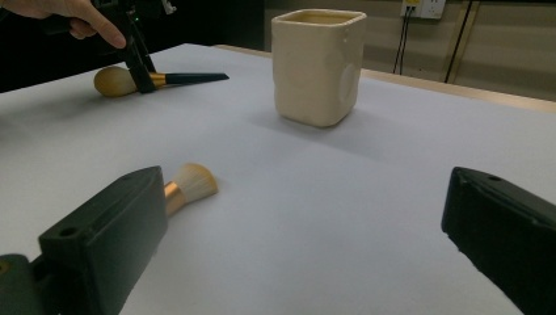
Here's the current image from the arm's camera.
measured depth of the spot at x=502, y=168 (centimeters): 25.0
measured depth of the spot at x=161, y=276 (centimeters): 17.8
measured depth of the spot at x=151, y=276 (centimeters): 17.8
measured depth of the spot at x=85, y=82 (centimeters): 48.2
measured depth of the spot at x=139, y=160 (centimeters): 28.2
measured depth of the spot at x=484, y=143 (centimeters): 28.5
